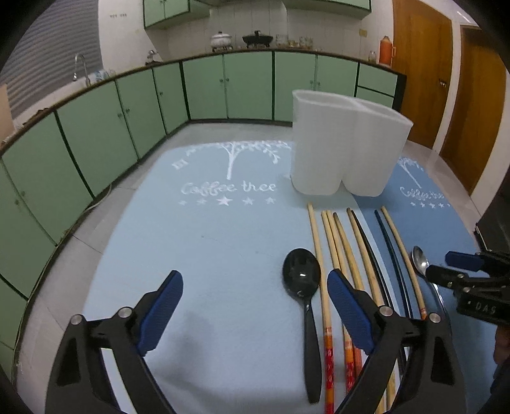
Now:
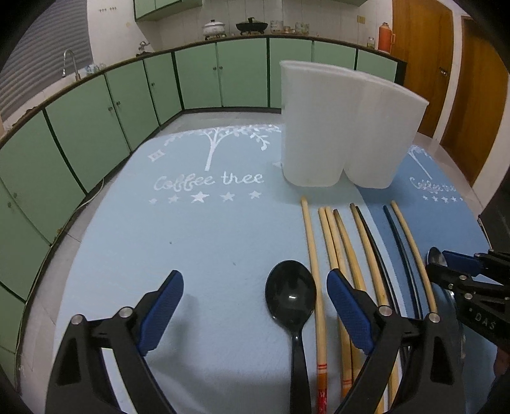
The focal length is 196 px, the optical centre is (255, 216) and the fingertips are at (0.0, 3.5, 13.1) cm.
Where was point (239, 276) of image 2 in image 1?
[258, 264]
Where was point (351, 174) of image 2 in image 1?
[348, 185]
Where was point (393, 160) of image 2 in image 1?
[383, 173]
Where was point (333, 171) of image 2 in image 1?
[333, 183]
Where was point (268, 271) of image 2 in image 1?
[283, 258]
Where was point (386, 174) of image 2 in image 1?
[377, 185]
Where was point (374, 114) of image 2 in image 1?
[366, 136]
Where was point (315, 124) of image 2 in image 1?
[319, 145]
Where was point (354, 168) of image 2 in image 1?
[350, 180]
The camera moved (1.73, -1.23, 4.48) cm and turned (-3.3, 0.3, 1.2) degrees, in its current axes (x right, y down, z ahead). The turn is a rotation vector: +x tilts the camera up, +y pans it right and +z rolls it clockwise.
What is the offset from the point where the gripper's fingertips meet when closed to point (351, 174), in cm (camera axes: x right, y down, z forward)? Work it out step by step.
In image 1: (348, 185)
Lens distortion: too large to triangulate
Estimated depth ~ 20.5 cm
Right of the camera ~ 11.3 cm
Down from the camera ~ -4.9 cm
Offset = (right, down, depth) - fingertips = (11.3, -4.9, 20.5) - (0.0, 3.5, 13.1) = (11.3, -8.4, 7.4) cm
If I closed now, would that point be between the fingertips? no
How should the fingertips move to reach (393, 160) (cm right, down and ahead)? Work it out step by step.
In image 1: (383, 173)
Lens distortion: too large to triangulate
Estimated depth ~ 16.9 cm
Right of the camera ~ 15.1 cm
Down from the camera ~ -6.2 cm
Offset = (right, down, depth) - fingertips = (15.1, -6.2, 16.9) - (0.0, 3.5, 13.1) = (15.1, -9.7, 3.8) cm
If I closed now, would that point be between the fingertips? no
